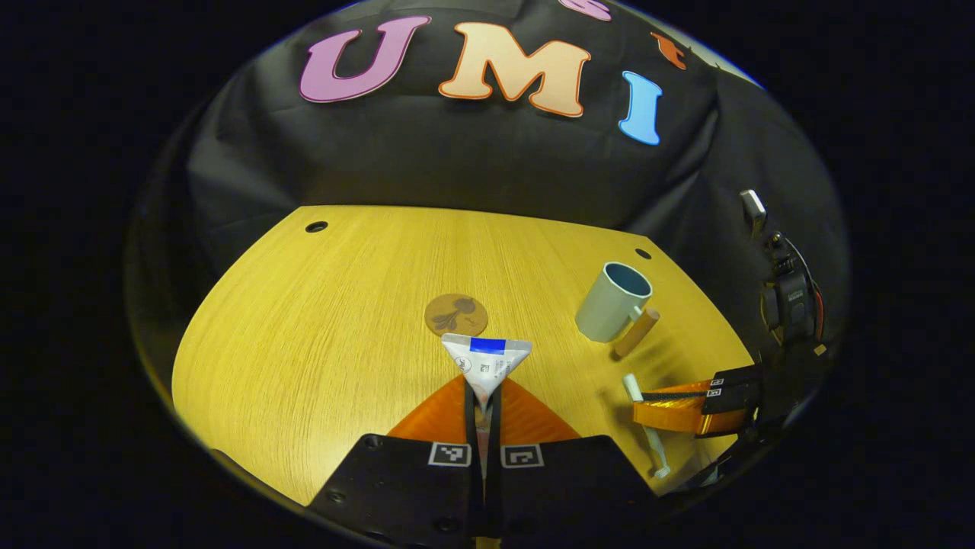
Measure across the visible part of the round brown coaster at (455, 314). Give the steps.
Physical size ≈ 8.0 cm
Opposite edges: (425, 315), (487, 314)
Apparent size = √((487 - 425)² + (315 - 314)²) = 62 px
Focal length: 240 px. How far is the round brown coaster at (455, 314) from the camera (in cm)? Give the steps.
Depth = focal length × physical size / apparent size = 240 × 8.0 / 62 = 31.0 cm
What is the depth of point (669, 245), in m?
0.72
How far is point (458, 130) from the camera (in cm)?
43.9
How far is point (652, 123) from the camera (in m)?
0.43
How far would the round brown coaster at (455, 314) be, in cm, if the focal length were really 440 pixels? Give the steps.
Depth = focal length × physical size / apparent size = 440 × 8.0 / 62 = 56.8 cm
